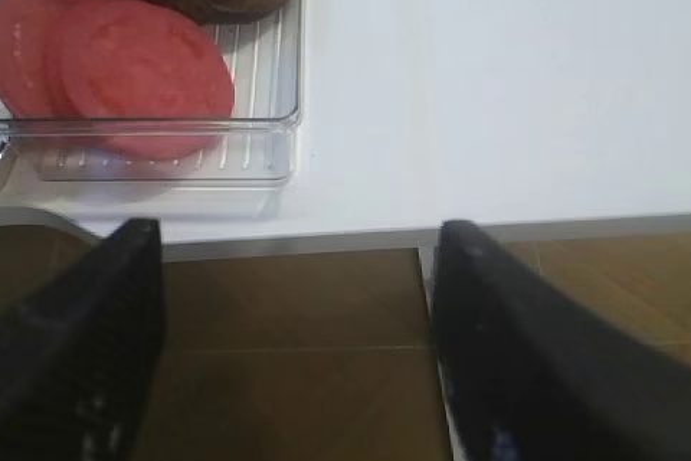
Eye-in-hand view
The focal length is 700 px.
How far in front of the end effector tip, along its axis, is the red slice seen at (28, 12)? 8.0in
distance left right from fingers to the red slice seen at (28, 12)? left 4.7in
